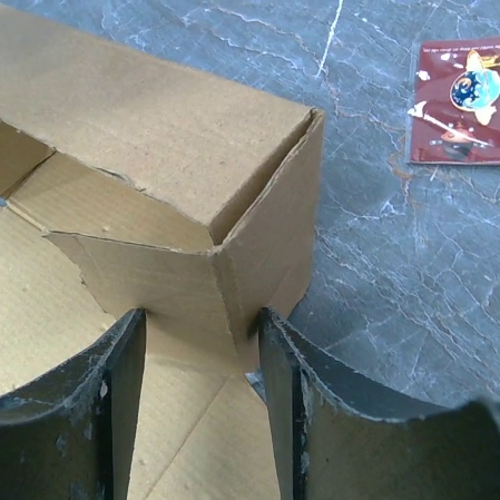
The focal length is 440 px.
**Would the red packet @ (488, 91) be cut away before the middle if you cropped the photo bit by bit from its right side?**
yes

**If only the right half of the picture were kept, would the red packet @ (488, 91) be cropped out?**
no

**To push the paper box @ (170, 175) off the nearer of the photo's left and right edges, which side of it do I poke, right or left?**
right

